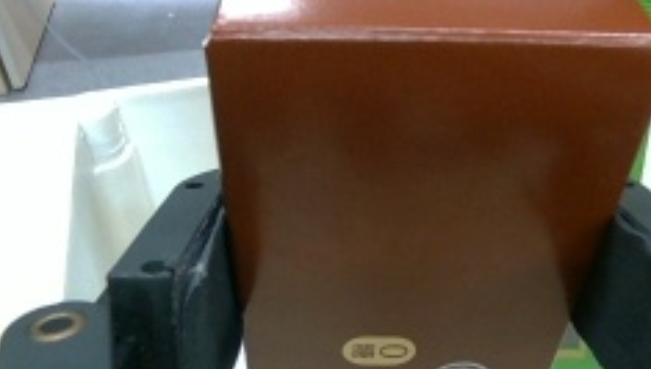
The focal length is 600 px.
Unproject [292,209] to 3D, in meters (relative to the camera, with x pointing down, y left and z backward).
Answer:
(0.003, 0.004, -0.075)

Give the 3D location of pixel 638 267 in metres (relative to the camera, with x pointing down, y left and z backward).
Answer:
(0.010, -0.039, -0.074)

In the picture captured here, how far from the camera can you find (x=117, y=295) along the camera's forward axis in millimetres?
70

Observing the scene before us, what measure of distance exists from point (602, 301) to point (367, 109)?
0.145 ft

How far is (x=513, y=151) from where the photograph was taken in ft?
0.228

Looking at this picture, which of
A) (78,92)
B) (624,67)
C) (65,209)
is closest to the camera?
(624,67)

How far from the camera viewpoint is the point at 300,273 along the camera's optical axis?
0.082m

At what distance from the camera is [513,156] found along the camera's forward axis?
0.229 ft

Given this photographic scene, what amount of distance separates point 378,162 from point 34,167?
1.039 feet

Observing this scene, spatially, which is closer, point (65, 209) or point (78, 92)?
point (65, 209)

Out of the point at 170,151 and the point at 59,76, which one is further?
the point at 59,76

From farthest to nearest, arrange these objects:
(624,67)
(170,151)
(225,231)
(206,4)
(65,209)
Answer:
(206,4)
(170,151)
(65,209)
(225,231)
(624,67)

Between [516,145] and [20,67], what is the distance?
68.38 inches

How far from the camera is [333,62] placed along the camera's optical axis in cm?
6.3

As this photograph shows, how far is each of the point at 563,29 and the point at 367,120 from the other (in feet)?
0.076

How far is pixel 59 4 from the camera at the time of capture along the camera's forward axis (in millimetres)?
1960

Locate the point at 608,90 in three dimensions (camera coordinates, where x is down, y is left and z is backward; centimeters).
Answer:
(-1.0, -3.1, -6.4)

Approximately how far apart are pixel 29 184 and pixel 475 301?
11.99 inches

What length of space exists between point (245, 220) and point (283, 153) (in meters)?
0.012

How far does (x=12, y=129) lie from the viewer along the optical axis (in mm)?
368

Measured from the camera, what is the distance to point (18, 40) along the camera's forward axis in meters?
1.589

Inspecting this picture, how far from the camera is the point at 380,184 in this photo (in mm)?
73

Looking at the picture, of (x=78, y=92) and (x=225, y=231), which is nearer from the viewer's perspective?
(x=225, y=231)
